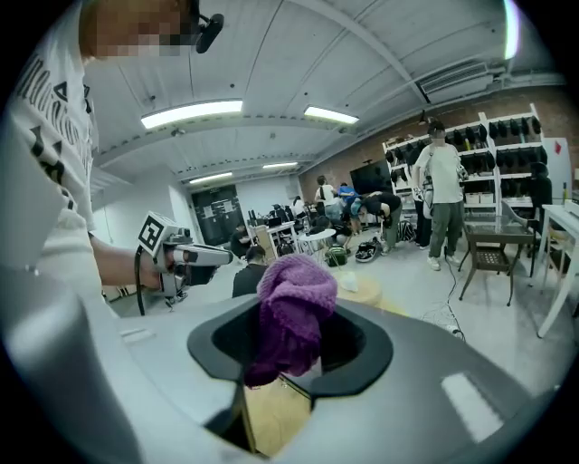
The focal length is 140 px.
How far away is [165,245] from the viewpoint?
0.648 ft

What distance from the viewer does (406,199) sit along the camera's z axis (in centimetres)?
240.0

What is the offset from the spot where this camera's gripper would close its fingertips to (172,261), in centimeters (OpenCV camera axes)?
(-21.4, 1.0, 9.3)

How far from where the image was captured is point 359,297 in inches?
14.93

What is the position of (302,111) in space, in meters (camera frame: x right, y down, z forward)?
(0.227, -2.419, 2.341)

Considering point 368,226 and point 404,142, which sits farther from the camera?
point 368,226

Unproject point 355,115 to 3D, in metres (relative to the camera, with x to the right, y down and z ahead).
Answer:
(1.586, -2.802, 2.651)

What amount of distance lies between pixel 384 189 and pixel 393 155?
946mm

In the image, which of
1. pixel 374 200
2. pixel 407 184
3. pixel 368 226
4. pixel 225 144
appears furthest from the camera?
pixel 368 226

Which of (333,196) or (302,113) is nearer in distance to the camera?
(302,113)

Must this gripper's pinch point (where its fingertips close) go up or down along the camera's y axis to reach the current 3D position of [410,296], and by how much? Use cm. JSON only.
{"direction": "down", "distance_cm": 72.4}

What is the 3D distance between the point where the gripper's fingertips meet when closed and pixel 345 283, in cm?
40.0

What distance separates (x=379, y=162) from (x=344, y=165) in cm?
168.0

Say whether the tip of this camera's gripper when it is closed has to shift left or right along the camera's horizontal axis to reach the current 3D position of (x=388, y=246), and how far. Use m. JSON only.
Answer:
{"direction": "right", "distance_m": 1.721}

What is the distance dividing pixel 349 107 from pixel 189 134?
3.268 meters

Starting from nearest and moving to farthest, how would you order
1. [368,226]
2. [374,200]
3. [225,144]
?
[374,200]
[225,144]
[368,226]

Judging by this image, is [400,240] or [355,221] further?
[355,221]

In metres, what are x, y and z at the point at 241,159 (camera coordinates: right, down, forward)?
(-1.666, -2.250, 4.048)

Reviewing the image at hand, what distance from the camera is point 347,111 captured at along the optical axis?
2.447m

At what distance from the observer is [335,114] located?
2.019m

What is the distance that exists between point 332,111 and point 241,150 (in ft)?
8.893

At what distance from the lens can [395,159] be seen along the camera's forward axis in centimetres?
239.2

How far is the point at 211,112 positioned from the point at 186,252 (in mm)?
2023

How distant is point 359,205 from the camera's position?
2023mm

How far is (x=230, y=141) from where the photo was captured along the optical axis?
285.5cm

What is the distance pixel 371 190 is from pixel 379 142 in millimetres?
1420

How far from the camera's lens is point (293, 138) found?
11.657 ft
